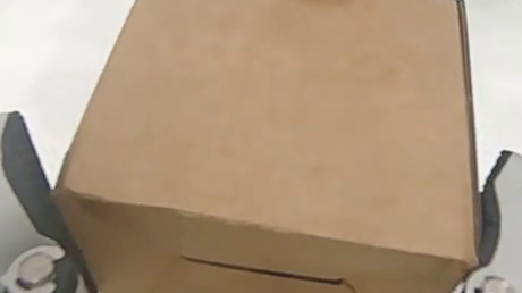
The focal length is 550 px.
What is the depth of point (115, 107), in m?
0.107
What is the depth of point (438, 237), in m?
0.094
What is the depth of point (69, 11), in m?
0.232
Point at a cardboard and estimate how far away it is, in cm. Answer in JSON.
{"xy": [269, 185], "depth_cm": 9.8}
